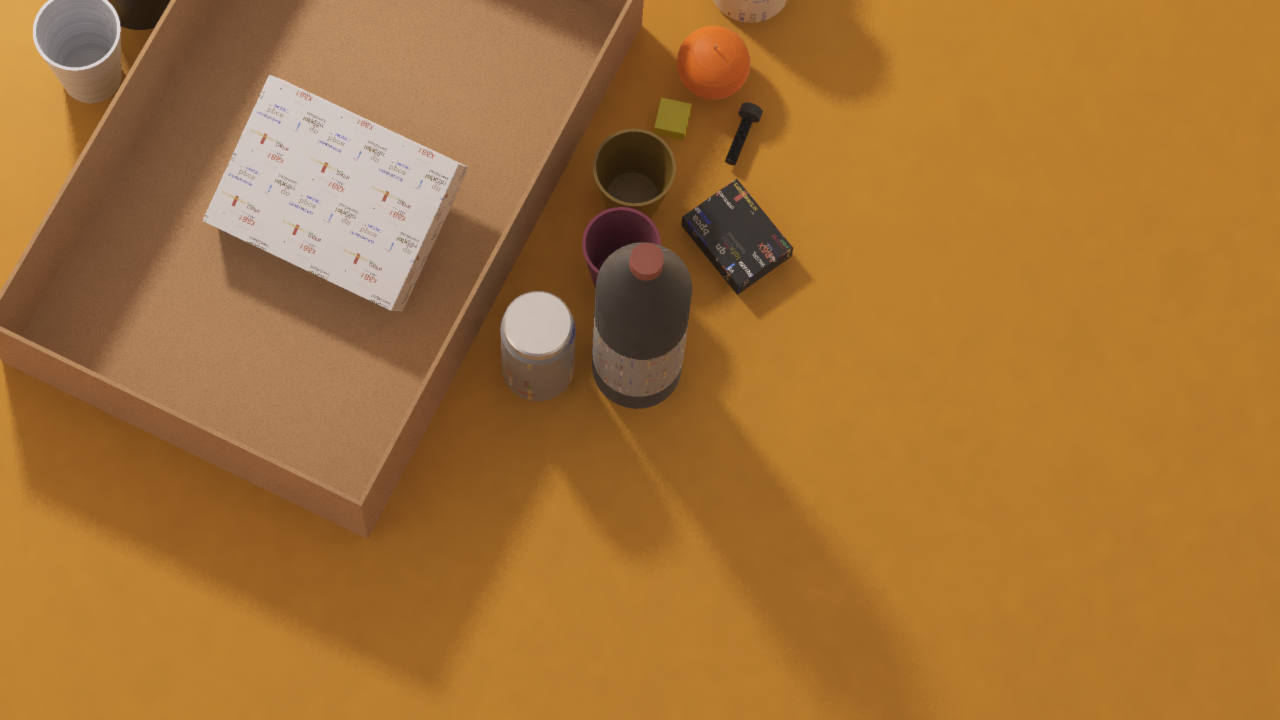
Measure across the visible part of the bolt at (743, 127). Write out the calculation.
Physical span ≈ 6.5 cm
Edges: (728, 163), (754, 104)
Span in pixels = √((754 - 728)² + (163 - 104)²) = 64 px
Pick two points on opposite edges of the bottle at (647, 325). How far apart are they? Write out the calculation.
Physical span ≈ 8.4 cm
Edges: (594, 321), (686, 329)
Span in pixels = √((686 - 594)² + (329 - 321)²) = 92 px
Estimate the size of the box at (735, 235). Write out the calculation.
Physical span ≈ 9.5 cm
Edges: (707, 199), (766, 273)
Span in pixels = √((766 - 707)² + (273 - 199)²) = 95 px
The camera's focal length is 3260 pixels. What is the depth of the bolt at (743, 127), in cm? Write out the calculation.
Depth = focal length · physical span / span in pixels = 3260 · 6.5 / 64 = 331.1 cm
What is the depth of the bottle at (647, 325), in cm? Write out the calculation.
Depth = focal length · physical span / span in pixels = 3260 · 8.4 / 92 = 297.7 cm
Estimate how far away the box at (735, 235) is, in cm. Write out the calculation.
Depth = focal length · physical span / span in pixels = 3260 · 9.5 / 95 = 326.0 cm
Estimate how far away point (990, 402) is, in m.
3.190
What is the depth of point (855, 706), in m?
3.093
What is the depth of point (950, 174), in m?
3.262
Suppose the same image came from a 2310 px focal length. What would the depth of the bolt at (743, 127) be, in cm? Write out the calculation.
Depth = focal length · physical span / span in pixels = 2310 · 6.5 / 64 = 234.6 cm
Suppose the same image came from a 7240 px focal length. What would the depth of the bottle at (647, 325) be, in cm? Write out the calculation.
Depth = focal length · physical span / span in pixels = 7240 · 8.4 / 92 = 661.0 cm
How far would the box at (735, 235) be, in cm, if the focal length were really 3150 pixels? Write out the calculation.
Depth = focal length · physical span / span in pixels = 3150 · 9.5 / 95 = 315.0 cm
